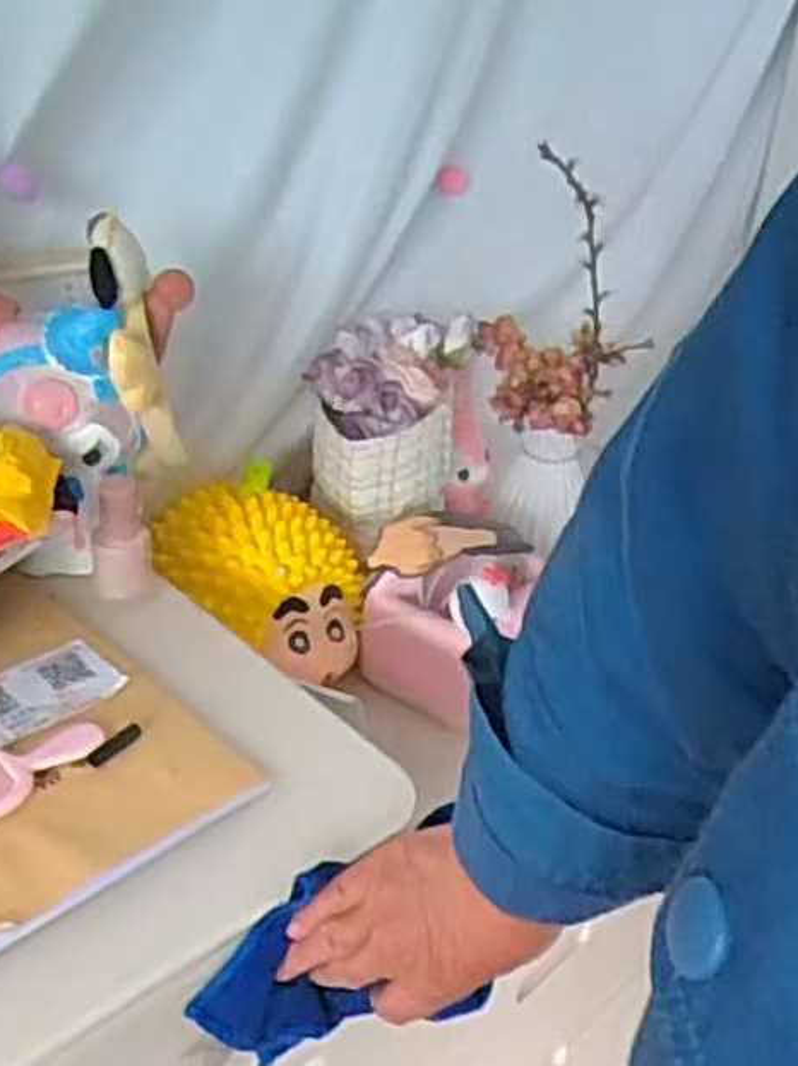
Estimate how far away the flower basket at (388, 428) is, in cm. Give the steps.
Edges: (368, 316), (368, 543)
Real size ≈ 20.3 cm
Size in pixels = 543 - 316 = 227 px
Focal length ≈ 1150 px
Depth = focal length × real size / size in pixels = 1150 × 20.3 / 227 = 102.8 cm
